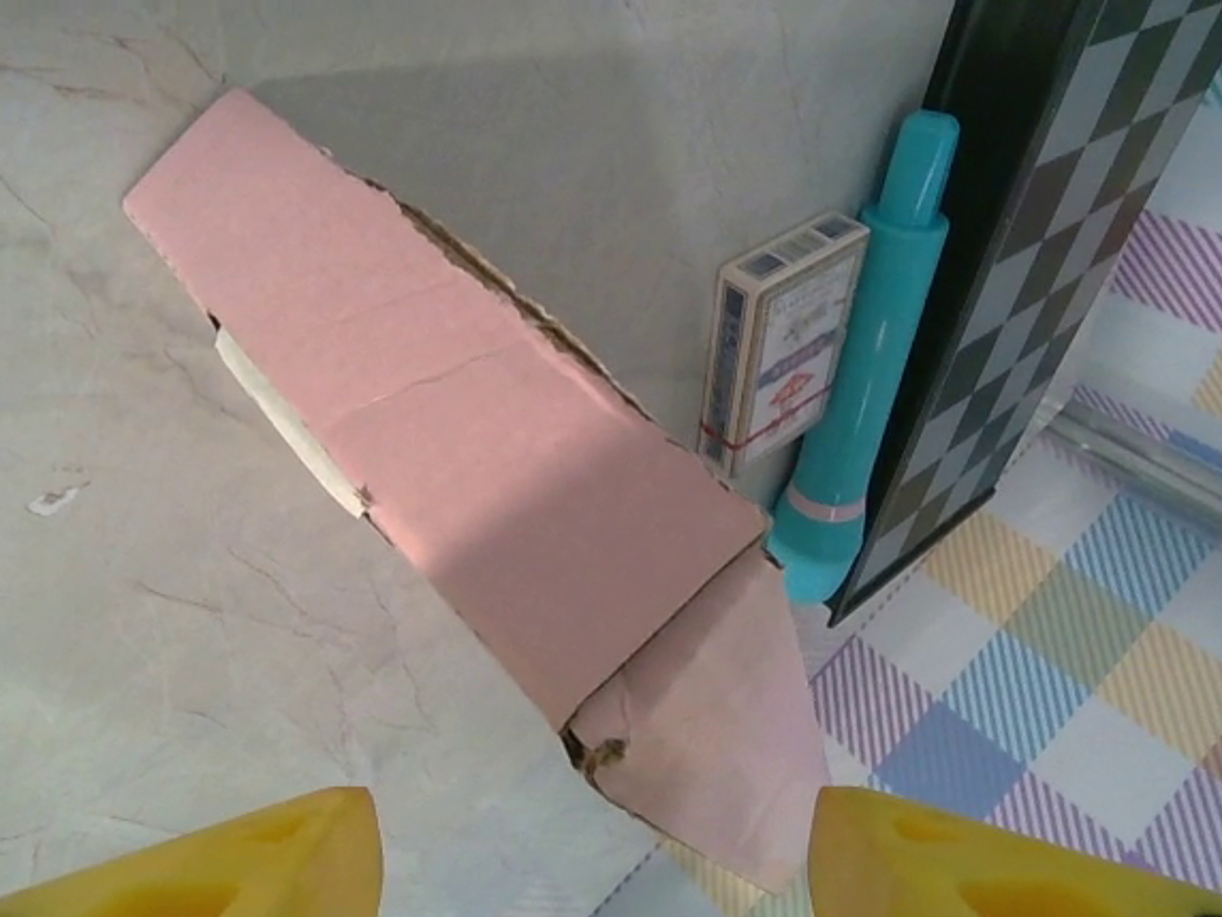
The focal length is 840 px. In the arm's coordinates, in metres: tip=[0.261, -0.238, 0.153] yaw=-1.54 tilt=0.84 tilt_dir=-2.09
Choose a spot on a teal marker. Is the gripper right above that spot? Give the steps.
Teal marker: pixel (868, 321)
Where the gripper would land: (104, 321)
Error right in the picture ≈ 0.241 m
Error up in the picture ≈ -0.102 m
Picture right, in the arm's axes = (cos(yaw), sin(yaw)) = (cos(-1.54), sin(-1.54)) = (0.031, -1.000)
Picture up, in the arm's axes = (-sin(yaw), cos(yaw)) = (1.000, 0.031)
Move = error right * picture right + error up * picture up = 0.241 * (0.031, -1.000) + (-0.102) * (1.000, 0.031) = (-0.095, -0.244) m
New position = tip + move = (0.261, -0.238) + (-0.095, -0.244) = (0.166, -0.482) m
Distance to move = sqrt((-0.095)^2 + (-0.244)^2) = 0.262 m
Lined up (within 0.02 m)? 0.262 >= 0.02, so no
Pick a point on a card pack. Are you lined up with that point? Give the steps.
Card pack: pixel (789, 343)
Where the gripper would land: (104, 321)
Error right in the picture ≈ 0.197 m
Error up in the picture ≈ -0.093 m
Picture right, in the arm's axes = (cos(yaw), sin(yaw)) = (cos(-1.54), sin(-1.54)) = (0.031, -1.000)
Picture up, in the arm's axes = (-sin(yaw), cos(yaw)) = (1.000, 0.031)
Move = error right * picture right + error up * picture up = 0.197 * (0.031, -1.000) + (-0.093) * (1.000, 0.031) = (-0.087, -0.200) m
New position = tip + move = (0.261, -0.238) + (-0.087, -0.200) = (0.174, -0.438) m
Distance to move = sqrt((-0.087)^2 + (-0.200)^2) = 0.218 m
Lined up (within 0.02 m)? 0.218 >= 0.02, so no
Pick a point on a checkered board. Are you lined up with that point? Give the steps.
Checkered board: pixel (1007, 278)
Where the gripper would land: (104, 321)
Error right in the picture ≈ 0.310 m
Error up in the picture ≈ -0.104 m (measured parallel to the ground, though from here the point appears above the landing spot)
Picture right, in the arm's axes = (cos(yaw), sin(yaw)) = (cos(-1.54), sin(-1.54)) = (0.031, -1.000)
Picture up, in the arm's axes = (-sin(yaw), cos(yaw)) = (1.000, 0.031)
Move = error right * picture right + error up * picture up = 0.310 * (0.031, -1.000) + (-0.104) * (1.000, 0.031) = (-0.094, -0.313) m
New position = tip + move = (0.261, -0.238) + (-0.094, -0.313) = (0.167, -0.551) m
Distance to move = sqrt((-0.094)^2 + (-0.313)^2) = 0.327 m
Lined up (within 0.02 m)? 0.327 >= 0.02, so no
